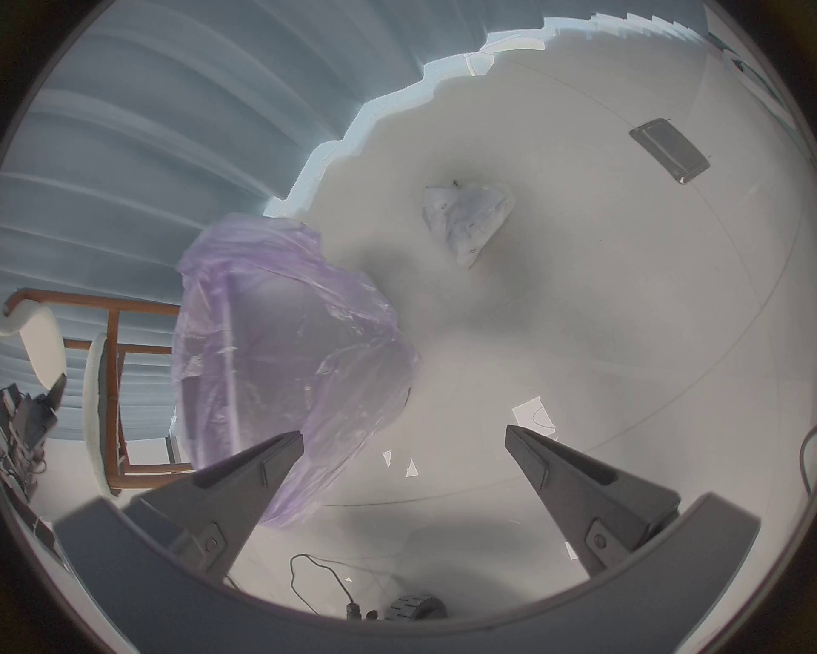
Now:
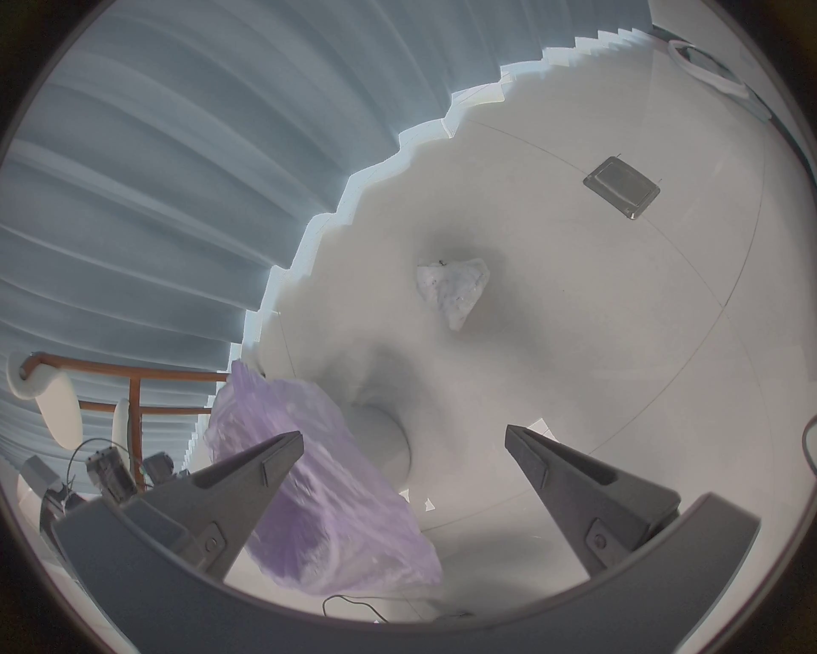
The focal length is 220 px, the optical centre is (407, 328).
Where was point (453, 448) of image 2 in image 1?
[441, 410]
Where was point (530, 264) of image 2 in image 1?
[563, 205]
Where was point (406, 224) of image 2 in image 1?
[420, 151]
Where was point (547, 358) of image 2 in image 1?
[572, 316]
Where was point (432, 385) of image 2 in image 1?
[426, 332]
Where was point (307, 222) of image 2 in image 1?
[311, 149]
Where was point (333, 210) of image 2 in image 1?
[340, 136]
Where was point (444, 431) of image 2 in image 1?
[433, 388]
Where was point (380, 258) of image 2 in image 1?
[386, 186]
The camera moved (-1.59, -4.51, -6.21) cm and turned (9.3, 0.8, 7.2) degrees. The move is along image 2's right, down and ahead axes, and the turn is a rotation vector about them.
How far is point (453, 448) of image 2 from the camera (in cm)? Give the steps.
Match in image 1: (441, 410)
Lens distortion: too large to triangulate
Depth ≈ 32.8 cm
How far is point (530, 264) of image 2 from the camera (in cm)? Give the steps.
Match in image 1: (563, 205)
Lens distortion: too large to triangulate
Depth ≈ 32.1 cm
